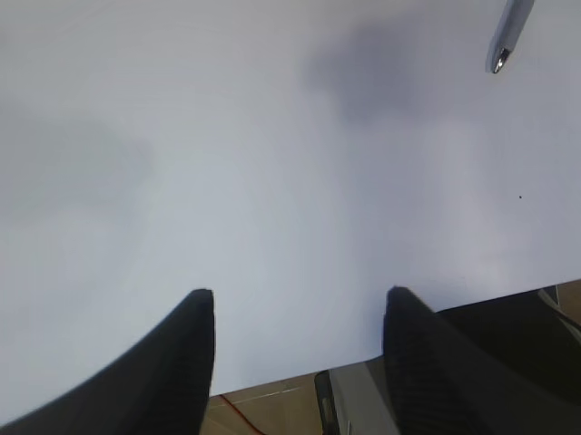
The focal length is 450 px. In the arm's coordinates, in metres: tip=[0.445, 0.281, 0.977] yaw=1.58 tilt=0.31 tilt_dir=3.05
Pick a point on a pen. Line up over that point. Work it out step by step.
Pen: pixel (509, 27)
Where the gripper would land: (285, 230)
Error right in the picture ≈ 0.154 m
Error up in the picture ≈ 0.142 m
Picture right, in the arm's axes = (cos(yaw), sin(yaw)) = (cos(1.58), sin(1.58)) = (-0.009, 1.000)
Picture up, in the arm's axes = (-sin(yaw), cos(yaw)) = (-1.000, -0.009)
Move = error right · picture right + error up · picture up = 0.154 · (-0.009, 1.000) + 0.142 · (-1.000, -0.009) = (-0.143, 0.153) m
Goal = tip + move = (0.445, 0.281) + (-0.143, 0.153) = (0.302, 0.434) m
Length of the move = √((-0.143)² + 0.153²) = 0.209 m
Already lined up (within 0.02 m)? 0.209 ≥ 0.02, so no
